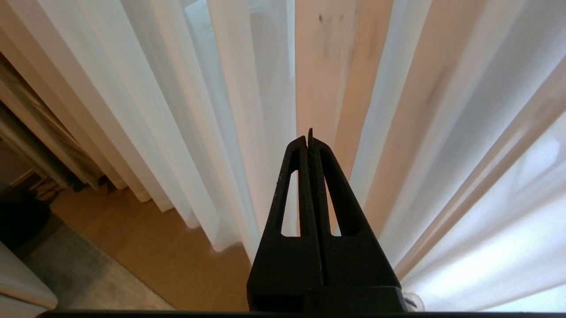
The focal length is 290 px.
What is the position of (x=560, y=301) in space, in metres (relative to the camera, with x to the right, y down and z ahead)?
(0.650, 0.322, 0.665)

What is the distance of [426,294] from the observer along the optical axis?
1001mm

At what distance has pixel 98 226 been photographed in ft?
4.547

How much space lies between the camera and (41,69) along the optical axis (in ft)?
2.944

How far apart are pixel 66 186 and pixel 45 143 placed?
322mm

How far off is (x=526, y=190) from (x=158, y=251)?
4.266 feet

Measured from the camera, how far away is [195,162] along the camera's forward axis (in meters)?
0.910

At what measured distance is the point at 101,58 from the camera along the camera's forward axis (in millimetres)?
682

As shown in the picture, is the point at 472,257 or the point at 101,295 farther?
the point at 101,295

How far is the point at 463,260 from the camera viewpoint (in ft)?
2.471

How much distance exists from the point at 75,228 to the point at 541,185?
1.719m

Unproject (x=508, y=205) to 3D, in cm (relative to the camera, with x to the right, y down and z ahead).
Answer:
(41.3, 7.7, 51.7)

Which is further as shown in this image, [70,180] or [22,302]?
[70,180]

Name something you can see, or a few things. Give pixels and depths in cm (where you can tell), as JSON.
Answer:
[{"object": "grey rug", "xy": [88, 274], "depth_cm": 124.0}, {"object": "wooden floor", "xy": [168, 255], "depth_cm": 126.8}, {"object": "curtain folds", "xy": [229, 111]}]

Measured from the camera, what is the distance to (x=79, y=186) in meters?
1.522

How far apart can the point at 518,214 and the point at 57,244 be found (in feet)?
5.654

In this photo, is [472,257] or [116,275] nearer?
[472,257]

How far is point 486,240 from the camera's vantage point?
2.096 ft
